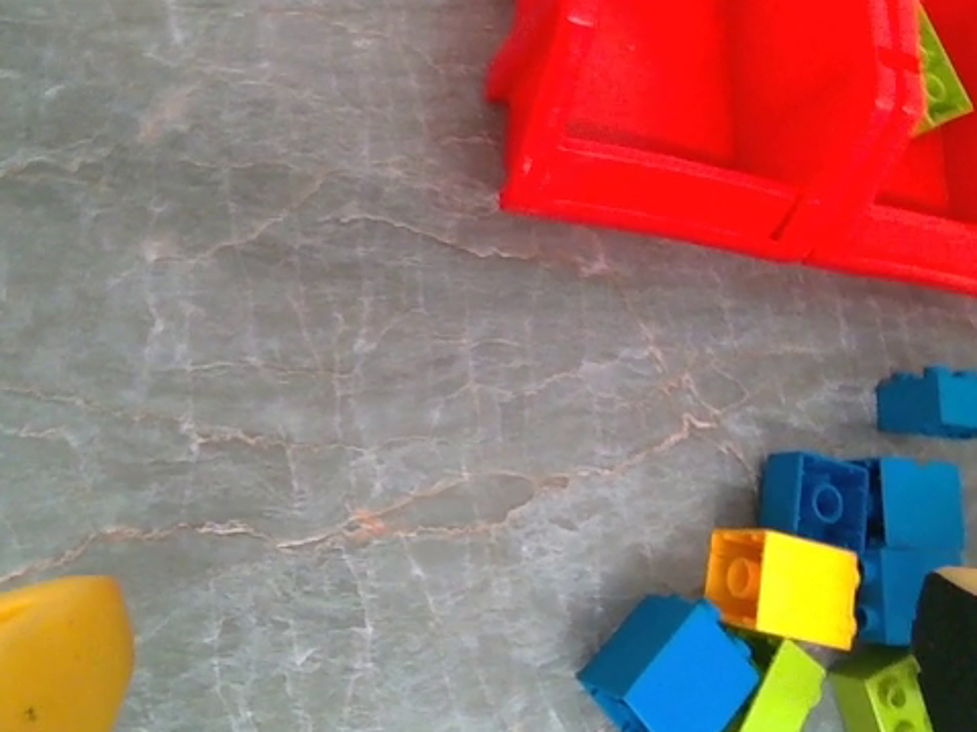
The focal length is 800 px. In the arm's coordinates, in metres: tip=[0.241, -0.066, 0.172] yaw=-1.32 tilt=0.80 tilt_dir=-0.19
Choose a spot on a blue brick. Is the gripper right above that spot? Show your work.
Blue brick: at (680, 677)
Where the gripper would land: (302, 560)
Offset right in the image ≈ 0.109 m
Offset up in the image ≈ -0.035 m
Image right, in the arm's axes = (cos(yaw), sin(yaw)) = (cos(-1.32), sin(-1.32)) = (0.248, -0.969)
Image up, in the arm's axes = (-sin(yaw), cos(yaw)) = (0.969, 0.248)
Move = offset right × image right + offset up × image up = 0.109 × (0.248, -0.969) + (-0.035) × (0.969, 0.248) = (-0.007, -0.114) m
New position = tip + move = (0.241, -0.066) + (-0.007, -0.114) = (0.234, -0.180) m
Length of the move = √((-0.007)² + (-0.114)²) = 0.114 m
Lined up (within 0.02 m)? 0.114 ≥ 0.02, so no
